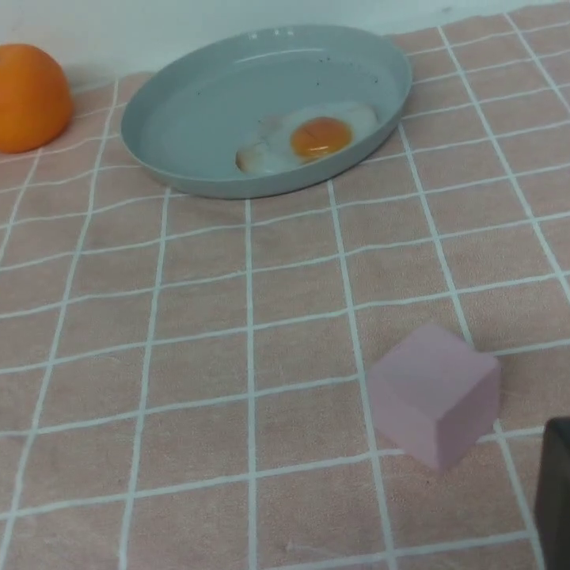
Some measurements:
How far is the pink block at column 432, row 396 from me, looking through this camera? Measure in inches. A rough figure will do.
10 inches
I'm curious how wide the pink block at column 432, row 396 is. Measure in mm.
51 millimetres
